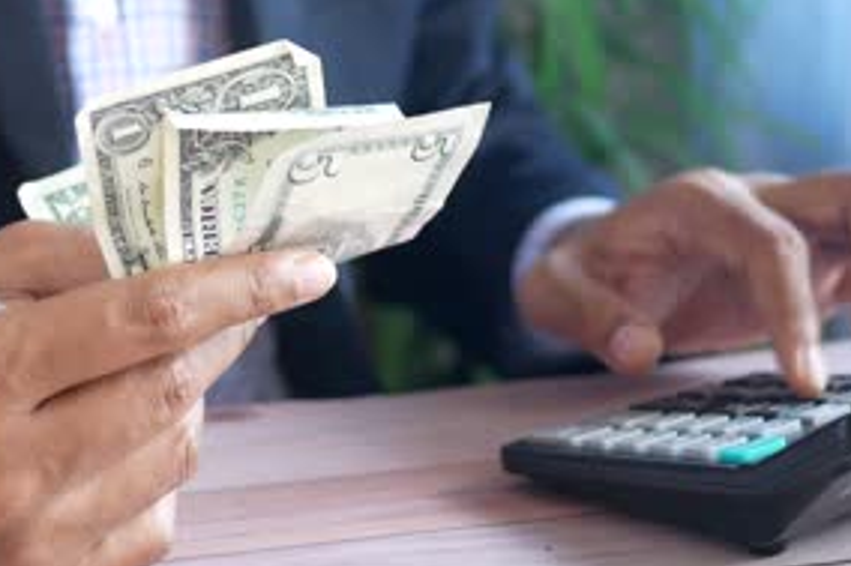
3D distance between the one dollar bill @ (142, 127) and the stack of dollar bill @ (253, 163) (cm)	4.1
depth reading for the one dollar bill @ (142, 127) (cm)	65.2
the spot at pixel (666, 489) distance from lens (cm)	70.6
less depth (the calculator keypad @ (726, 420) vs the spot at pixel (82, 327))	spot at pixel (82, 327)
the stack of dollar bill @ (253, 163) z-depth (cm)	63.1
